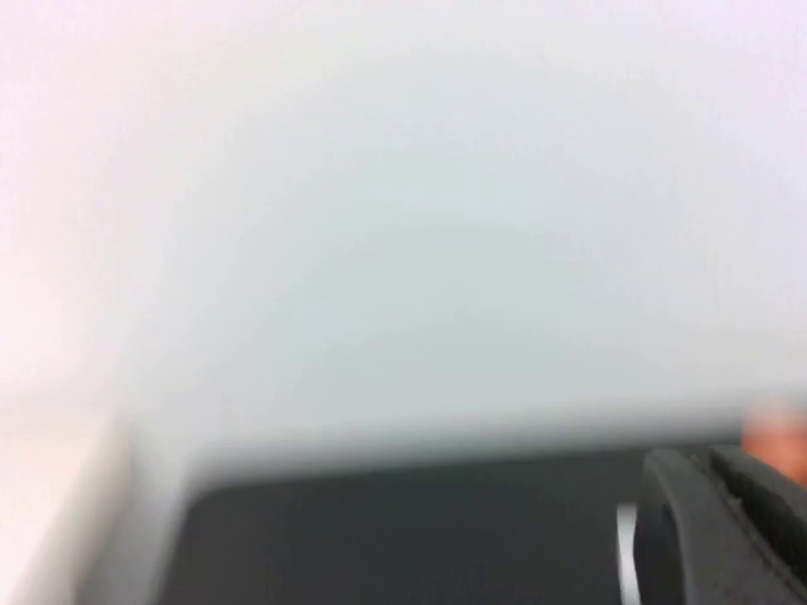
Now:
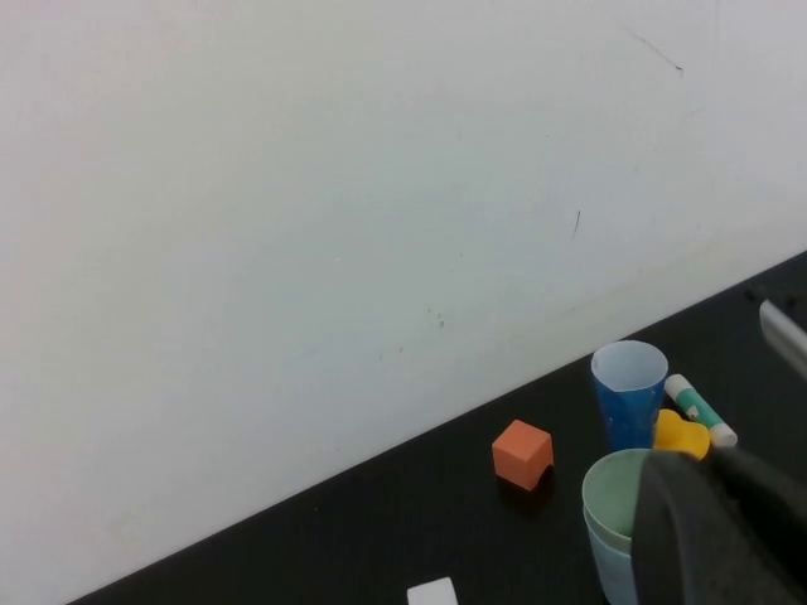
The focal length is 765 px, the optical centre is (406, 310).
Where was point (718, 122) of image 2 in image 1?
out of view
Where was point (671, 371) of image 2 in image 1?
out of view
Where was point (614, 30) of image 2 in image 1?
out of view
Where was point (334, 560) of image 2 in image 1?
[539, 494]
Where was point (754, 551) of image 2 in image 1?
on the gripper
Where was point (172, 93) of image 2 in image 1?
out of view
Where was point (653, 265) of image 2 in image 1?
out of view
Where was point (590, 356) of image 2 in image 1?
out of view
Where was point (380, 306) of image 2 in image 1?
[651, 259]
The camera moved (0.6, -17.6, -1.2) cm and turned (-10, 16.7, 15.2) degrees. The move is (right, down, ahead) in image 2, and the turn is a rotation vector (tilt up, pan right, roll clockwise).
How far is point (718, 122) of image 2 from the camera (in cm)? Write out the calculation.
Match in image 1: out of view, so can't triangulate
Depth by eye ≈ 73.6 cm
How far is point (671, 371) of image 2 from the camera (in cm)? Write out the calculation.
Match in image 1: out of view, so can't triangulate
Depth by eye ≈ 76.0 cm
